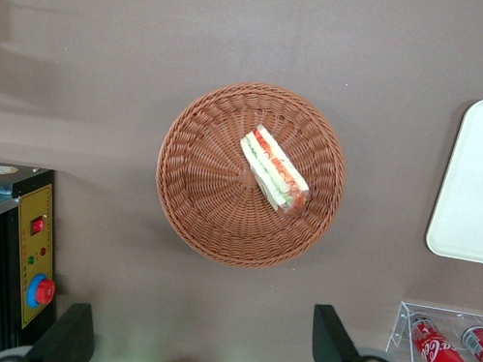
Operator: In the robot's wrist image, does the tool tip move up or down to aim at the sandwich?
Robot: It has to go up to point at the sandwich.
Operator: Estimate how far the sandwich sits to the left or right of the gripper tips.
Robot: Roughly 73 mm right.
